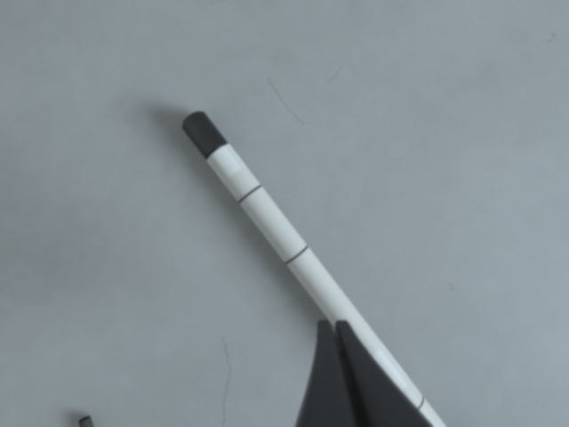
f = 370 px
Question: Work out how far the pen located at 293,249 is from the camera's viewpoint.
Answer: 11.1 cm

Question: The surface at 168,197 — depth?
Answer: 11.9 cm

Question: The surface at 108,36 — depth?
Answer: 11.9 cm

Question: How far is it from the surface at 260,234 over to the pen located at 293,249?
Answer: 1.4 cm

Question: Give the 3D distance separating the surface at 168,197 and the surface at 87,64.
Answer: 4.9 cm

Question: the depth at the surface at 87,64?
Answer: 11.9 cm

